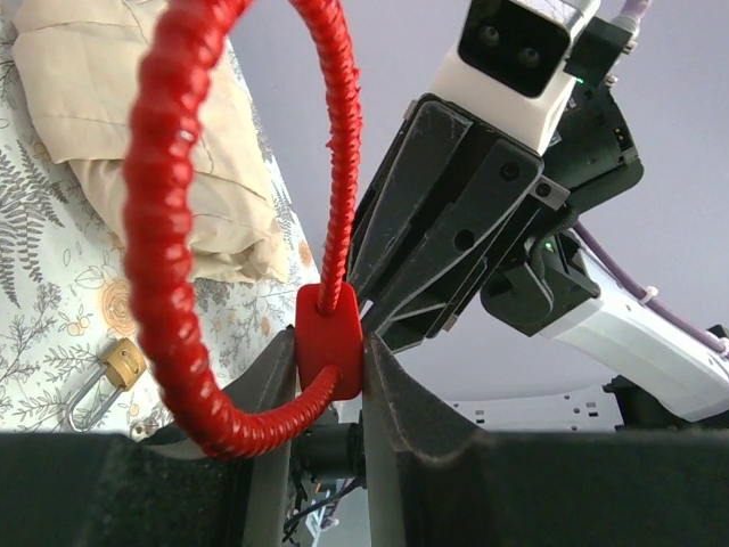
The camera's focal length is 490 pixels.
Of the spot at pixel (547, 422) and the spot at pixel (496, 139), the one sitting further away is the spot at pixel (547, 422).
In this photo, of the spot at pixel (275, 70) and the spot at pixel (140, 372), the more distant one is the spot at pixel (275, 70).
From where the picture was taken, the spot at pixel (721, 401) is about 395 mm away.
